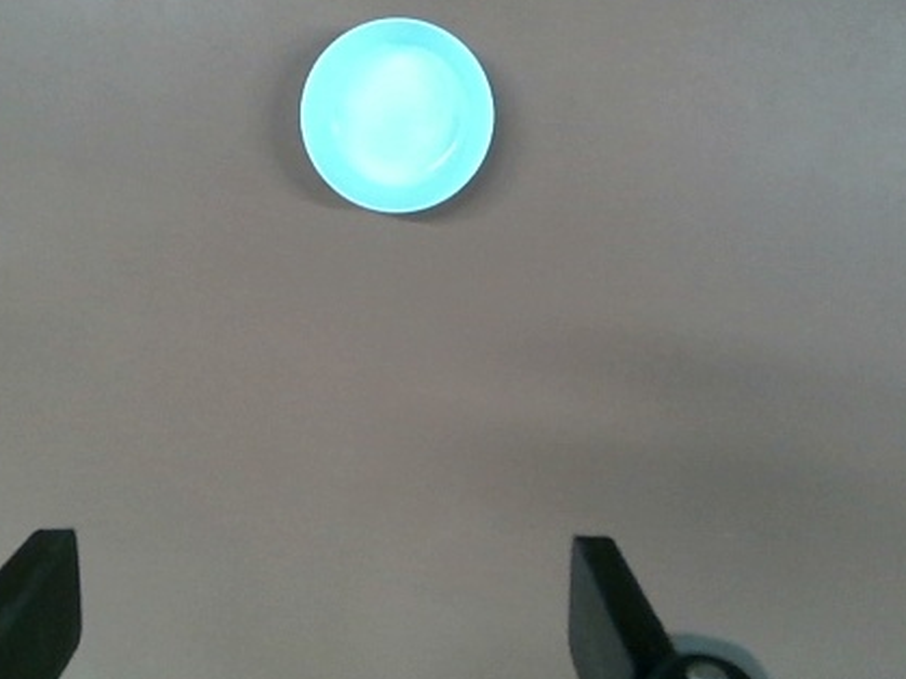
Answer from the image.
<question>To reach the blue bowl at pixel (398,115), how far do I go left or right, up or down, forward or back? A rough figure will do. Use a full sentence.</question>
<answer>I can touch the blue bowl at pixel (398,115) with my fingertips by moving 22 mm right, 101 mm up and 409 mm forward.</answer>
